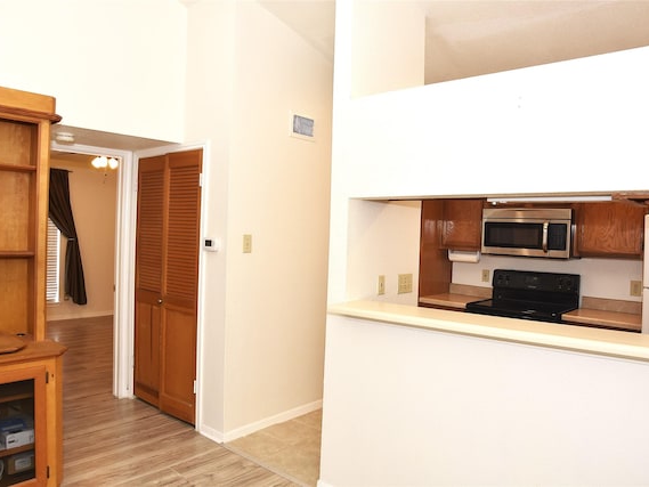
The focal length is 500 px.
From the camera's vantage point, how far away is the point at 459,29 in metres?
3.36

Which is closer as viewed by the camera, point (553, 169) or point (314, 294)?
point (553, 169)

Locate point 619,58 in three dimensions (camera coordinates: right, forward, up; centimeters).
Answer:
(112, 193, 70)

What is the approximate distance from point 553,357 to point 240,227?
2.16m

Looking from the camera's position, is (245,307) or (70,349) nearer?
(245,307)

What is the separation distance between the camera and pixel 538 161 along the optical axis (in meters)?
2.10

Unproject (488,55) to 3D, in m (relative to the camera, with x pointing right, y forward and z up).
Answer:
(1.24, 3.81, 1.42)

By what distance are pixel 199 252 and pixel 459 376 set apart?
2.09m

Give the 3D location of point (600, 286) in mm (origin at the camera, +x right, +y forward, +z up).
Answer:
(2329, 4281, -366)

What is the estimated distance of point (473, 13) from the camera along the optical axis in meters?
3.12

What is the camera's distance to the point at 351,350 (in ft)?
8.85

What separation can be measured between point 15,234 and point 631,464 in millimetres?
3395

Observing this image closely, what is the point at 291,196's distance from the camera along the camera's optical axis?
386 cm

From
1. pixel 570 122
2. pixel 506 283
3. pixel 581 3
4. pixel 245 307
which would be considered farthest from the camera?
pixel 506 283

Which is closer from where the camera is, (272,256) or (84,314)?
(272,256)

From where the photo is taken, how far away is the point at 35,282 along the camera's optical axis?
2953 millimetres

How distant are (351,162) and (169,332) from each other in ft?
7.10

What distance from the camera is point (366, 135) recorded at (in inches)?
103

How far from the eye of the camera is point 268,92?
365 centimetres

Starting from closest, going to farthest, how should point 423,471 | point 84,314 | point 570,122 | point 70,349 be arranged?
point 570,122, point 423,471, point 70,349, point 84,314

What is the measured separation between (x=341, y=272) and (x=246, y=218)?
1098 millimetres

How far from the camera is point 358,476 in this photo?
2652mm

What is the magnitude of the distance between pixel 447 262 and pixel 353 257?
265 cm
